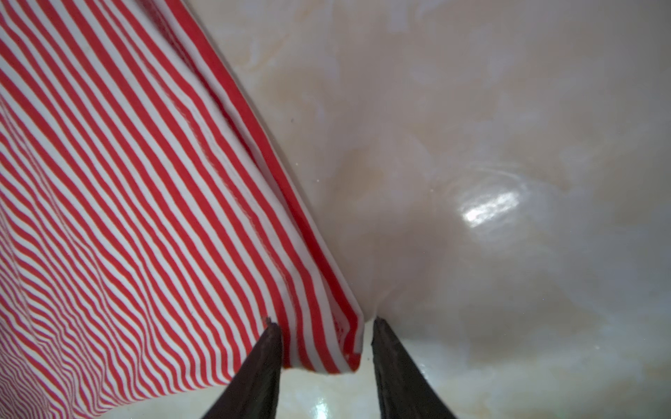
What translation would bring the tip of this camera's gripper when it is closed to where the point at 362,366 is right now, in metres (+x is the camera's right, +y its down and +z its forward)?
(0.017, 0.019, 0.011)

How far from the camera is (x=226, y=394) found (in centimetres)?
6.1

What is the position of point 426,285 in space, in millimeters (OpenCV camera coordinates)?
(37, 30, 87)

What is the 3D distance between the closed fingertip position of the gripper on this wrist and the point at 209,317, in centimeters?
6.3

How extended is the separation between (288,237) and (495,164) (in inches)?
2.90

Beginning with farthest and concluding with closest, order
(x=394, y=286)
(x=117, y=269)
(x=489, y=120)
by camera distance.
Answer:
(x=117, y=269)
(x=394, y=286)
(x=489, y=120)

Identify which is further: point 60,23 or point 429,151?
point 60,23

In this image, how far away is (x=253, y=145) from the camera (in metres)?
0.090

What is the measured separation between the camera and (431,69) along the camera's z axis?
0.069 metres

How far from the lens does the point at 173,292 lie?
0.397 ft

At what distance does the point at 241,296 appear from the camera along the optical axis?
0.353ft

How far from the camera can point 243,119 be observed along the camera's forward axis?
0.291 feet

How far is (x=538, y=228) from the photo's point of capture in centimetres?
7.2

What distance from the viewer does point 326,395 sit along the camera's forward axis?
11.6cm

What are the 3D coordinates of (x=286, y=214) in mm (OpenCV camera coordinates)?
(-16, 5, 90)

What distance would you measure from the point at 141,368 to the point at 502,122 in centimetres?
22.2

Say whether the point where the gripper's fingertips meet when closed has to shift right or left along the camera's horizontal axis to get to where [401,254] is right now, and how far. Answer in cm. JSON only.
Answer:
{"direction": "right", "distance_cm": 2.8}

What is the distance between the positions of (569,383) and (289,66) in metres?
0.142

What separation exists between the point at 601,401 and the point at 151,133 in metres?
0.194

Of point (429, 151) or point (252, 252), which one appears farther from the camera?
point (252, 252)

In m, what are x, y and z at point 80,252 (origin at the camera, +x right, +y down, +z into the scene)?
(-0.144, 0.029, 0.137)

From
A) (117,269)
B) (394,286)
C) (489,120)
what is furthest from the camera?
(117,269)

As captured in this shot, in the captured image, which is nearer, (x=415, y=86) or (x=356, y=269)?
(x=415, y=86)

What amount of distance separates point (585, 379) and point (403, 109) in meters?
0.106

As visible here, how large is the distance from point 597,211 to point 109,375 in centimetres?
27.2

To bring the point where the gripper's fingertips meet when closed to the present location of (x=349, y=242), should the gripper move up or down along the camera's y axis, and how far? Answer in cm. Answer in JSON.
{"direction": "up", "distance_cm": 3.5}

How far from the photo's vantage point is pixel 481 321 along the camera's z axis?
85 mm
